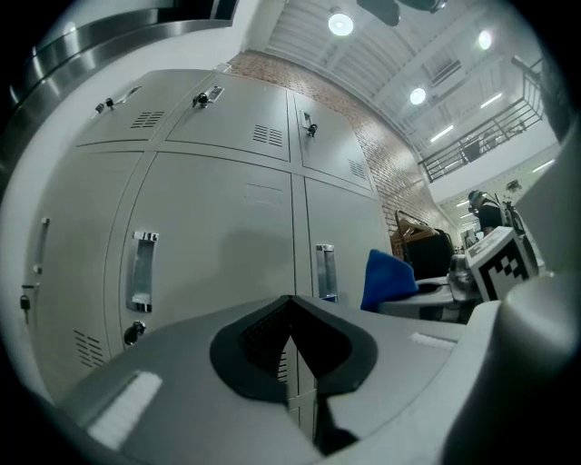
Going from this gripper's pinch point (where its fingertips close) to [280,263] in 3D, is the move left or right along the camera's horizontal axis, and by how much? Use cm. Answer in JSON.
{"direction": "left", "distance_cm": 2.5}

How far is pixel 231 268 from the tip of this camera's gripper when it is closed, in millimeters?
114

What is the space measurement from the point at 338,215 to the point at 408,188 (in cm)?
351.2

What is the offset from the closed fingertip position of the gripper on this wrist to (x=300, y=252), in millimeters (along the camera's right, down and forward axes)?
(7, -18, 119)

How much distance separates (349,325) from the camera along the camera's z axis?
6.1 centimetres

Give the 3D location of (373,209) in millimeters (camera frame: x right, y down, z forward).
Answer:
(245, -65, 370)

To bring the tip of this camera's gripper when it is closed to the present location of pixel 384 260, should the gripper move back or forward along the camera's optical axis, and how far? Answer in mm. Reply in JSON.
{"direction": "forward", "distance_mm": 46}

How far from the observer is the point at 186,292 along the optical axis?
0.474 ft

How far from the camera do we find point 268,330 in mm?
77

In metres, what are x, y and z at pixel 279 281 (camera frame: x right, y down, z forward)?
(-0.018, 0.076, 0.200)

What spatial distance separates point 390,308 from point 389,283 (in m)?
0.030

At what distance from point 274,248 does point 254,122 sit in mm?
310

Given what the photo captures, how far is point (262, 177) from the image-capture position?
24.1cm

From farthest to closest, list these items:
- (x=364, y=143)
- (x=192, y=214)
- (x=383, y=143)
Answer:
(x=383, y=143) > (x=364, y=143) > (x=192, y=214)

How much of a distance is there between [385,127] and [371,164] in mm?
2985

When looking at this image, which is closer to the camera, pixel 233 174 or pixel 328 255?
pixel 233 174

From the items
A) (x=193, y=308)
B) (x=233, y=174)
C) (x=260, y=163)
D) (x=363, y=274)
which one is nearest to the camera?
(x=193, y=308)

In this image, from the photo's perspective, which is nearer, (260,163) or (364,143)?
(260,163)

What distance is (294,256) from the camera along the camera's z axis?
0.222 m

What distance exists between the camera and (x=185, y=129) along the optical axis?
20.1 centimetres

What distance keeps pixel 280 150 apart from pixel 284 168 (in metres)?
0.054

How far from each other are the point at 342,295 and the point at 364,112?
4911 mm

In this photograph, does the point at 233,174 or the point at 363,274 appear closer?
the point at 233,174

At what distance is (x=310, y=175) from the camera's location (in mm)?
293

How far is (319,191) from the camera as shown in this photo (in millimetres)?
291

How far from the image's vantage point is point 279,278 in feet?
0.661

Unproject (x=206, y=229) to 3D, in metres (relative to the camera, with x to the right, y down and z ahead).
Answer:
(-0.122, -0.003, 0.178)
